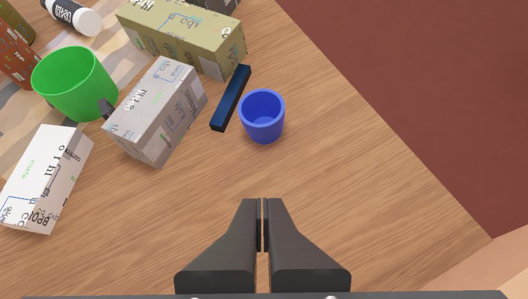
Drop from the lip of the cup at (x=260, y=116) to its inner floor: 48 mm
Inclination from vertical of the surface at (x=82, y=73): 3°
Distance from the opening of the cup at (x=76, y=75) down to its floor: 60 mm
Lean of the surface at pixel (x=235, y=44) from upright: 0°
